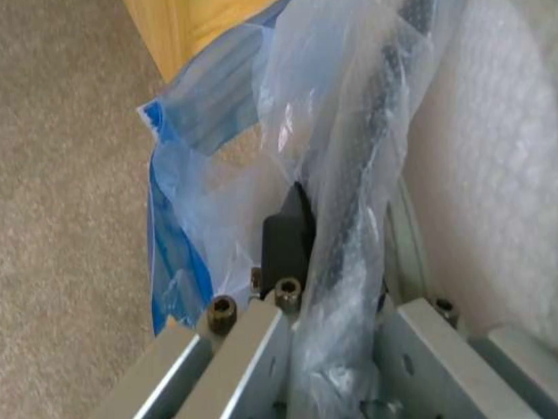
Estimate the camera's range to the spot at (x=117, y=107). Measure in cm. Roughly is fine.
43

Based on this photo, what's the distance between the spot at (x=33, y=110) and the spot at (x=137, y=300) in cm? Roughly is fine.
22

Checking: how far is the spot at (x=111, y=105) from my camera right now in cm? Roughly is fine.
43

distance camera the spot at (x=138, y=35)
Measure in cm. Roughly is fine.
46

Depth estimate for the spot at (x=111, y=188), please. Measure in cm. Roughly is fine.
41

Check whether the distance from the camera to the spot at (x=33, y=110) is below 65 centimeters. Reply YES or NO.
YES

Find the depth of the spot at (x=137, y=300). Measure in cm. Roughly is fine.
39

